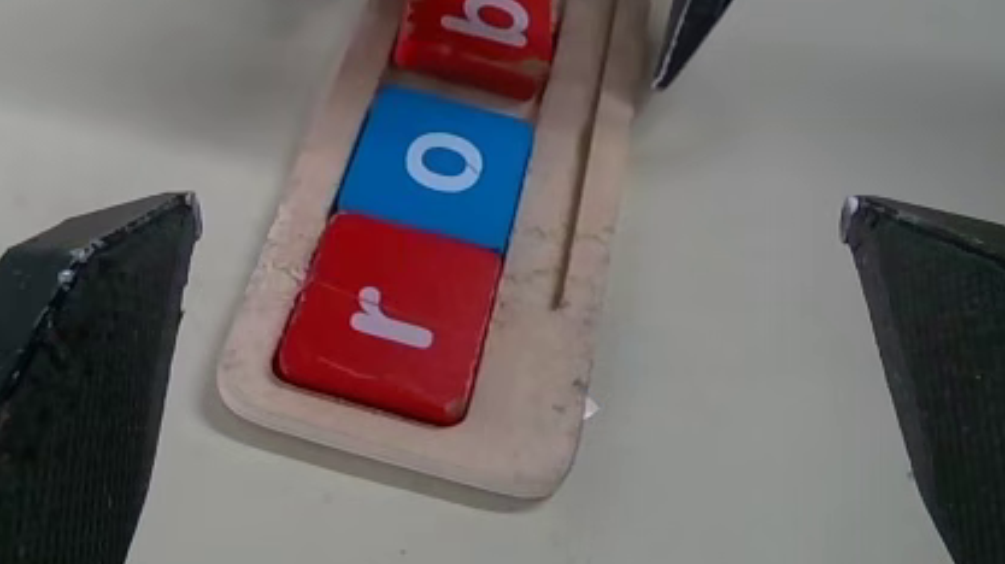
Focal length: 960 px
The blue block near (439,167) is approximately 2.9 centimeters in width.
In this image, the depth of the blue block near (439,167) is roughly 16.4 centimeters.
